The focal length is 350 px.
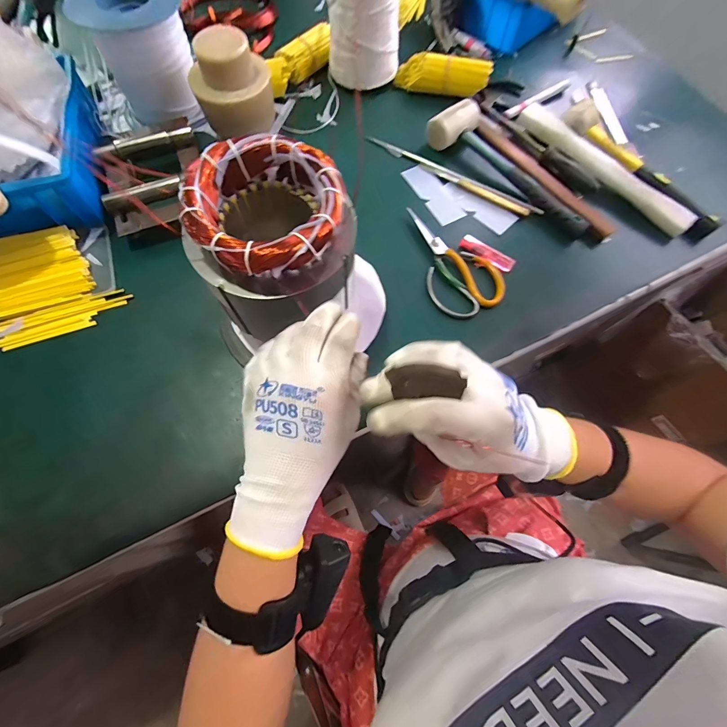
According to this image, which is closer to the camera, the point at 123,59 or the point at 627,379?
the point at 123,59

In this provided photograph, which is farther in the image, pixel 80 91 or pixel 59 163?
pixel 80 91

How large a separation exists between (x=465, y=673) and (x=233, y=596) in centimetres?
15.4

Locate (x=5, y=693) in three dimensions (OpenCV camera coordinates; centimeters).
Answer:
(-97.1, 89.4, 95.8)

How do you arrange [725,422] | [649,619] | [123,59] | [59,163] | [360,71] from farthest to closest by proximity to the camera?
1. [725,422]
2. [360,71]
3. [123,59]
4. [59,163]
5. [649,619]

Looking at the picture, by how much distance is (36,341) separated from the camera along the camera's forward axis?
0.444 metres

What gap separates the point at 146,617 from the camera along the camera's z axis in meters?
1.062

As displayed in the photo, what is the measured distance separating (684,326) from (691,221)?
0.428 metres

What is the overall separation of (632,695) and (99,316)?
0.593 m

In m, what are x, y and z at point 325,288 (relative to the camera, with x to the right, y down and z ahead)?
(-0.038, -0.074, 0.348)

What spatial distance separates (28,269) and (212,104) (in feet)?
1.094

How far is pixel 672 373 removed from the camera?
2.918 feet

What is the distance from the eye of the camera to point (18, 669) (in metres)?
0.967

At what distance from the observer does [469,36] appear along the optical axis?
0.681 m

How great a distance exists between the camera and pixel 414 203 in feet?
1.777

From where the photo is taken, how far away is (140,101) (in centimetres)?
54.4

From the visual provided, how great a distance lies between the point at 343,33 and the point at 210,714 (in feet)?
2.725

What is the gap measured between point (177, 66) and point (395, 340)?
0.545 meters

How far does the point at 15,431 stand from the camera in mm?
401

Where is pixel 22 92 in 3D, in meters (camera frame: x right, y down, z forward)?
(-0.405, -0.321, 0.420)

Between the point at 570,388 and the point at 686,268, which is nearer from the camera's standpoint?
the point at 686,268

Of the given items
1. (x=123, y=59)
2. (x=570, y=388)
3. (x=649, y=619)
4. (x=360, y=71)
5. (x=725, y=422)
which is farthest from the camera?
(x=570, y=388)

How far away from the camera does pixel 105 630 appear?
1.002 m
